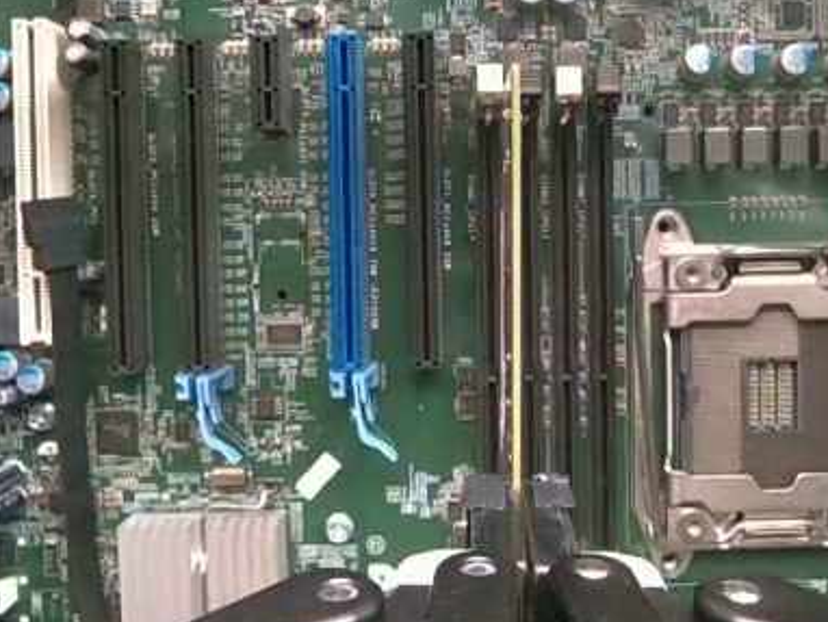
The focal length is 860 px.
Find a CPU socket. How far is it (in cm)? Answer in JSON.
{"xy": [768, 350], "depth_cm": 23.5}
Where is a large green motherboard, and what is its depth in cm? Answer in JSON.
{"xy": [586, 89], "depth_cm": 22.7}
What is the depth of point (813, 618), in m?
0.095
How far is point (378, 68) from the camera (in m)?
0.236
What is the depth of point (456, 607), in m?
0.099
